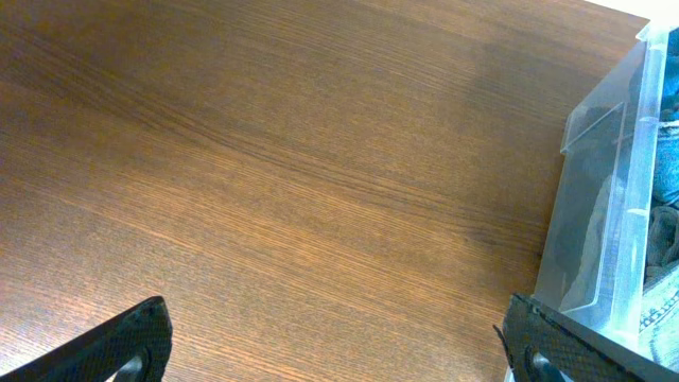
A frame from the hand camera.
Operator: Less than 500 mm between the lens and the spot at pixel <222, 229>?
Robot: Yes
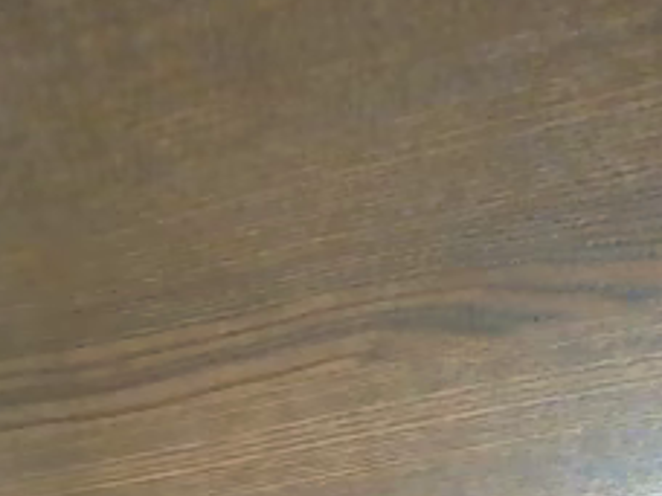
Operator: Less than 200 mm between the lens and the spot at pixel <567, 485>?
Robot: No
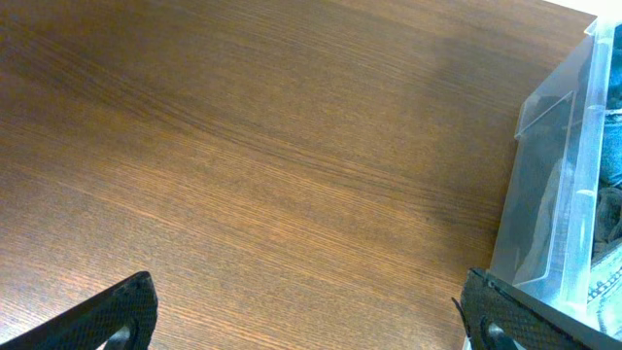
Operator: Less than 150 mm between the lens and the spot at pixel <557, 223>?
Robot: No
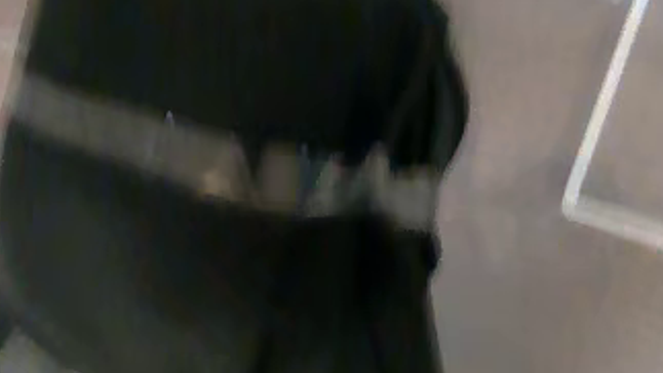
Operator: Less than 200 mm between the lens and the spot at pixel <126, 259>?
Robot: Yes
